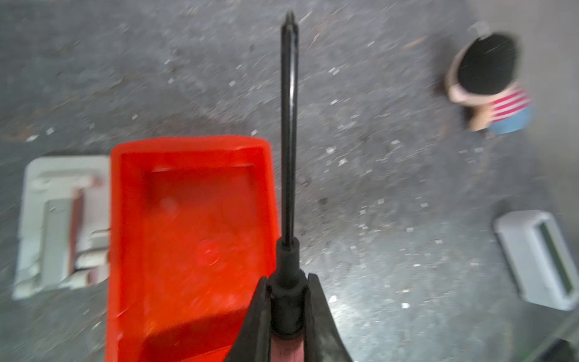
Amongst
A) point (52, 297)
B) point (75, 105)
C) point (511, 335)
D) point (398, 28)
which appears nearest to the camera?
point (52, 297)

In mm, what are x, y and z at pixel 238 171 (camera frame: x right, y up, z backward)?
(-61, 11, -250)

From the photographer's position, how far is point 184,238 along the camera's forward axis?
0.731ft

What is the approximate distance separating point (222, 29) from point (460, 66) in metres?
0.40

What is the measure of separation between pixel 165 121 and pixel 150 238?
0.402 feet

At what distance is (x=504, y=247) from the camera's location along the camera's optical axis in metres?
0.37

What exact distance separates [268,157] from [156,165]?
115 mm

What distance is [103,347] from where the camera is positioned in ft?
0.63

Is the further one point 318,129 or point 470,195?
point 470,195

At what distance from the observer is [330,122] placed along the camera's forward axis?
12.29 inches

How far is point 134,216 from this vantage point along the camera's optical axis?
0.19 m

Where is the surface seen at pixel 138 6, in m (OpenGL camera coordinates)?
(-0.192, 0.207, -0.255)

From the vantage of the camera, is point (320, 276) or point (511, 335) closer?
point (320, 276)

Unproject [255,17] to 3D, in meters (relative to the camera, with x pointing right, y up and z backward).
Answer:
(-0.052, 0.232, -0.307)

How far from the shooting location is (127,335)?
6.63 inches

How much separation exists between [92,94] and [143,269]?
18.4 cm

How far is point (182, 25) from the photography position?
26.8 centimetres

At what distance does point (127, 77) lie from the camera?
23.6cm

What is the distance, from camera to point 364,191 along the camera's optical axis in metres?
0.31

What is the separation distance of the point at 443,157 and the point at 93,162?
19.60 inches

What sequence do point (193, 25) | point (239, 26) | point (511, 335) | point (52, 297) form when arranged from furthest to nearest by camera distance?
1. point (511, 335)
2. point (239, 26)
3. point (193, 25)
4. point (52, 297)

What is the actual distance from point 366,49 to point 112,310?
46.0cm

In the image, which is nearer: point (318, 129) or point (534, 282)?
point (318, 129)
